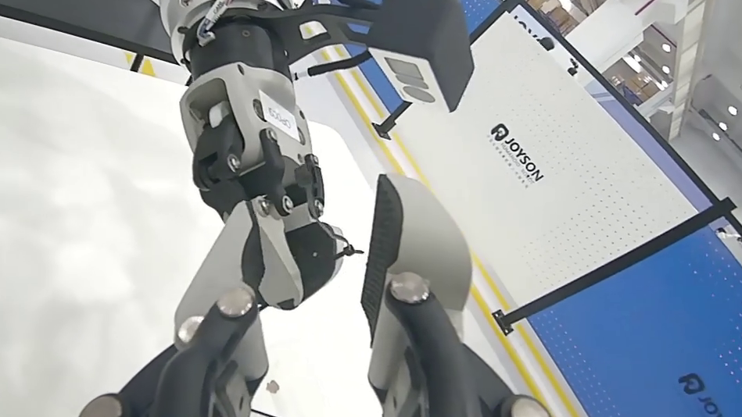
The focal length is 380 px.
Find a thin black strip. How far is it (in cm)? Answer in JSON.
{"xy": [721, 210], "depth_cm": 129.5}
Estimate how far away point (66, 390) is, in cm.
24.5
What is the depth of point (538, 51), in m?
1.583
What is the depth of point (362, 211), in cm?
61.9
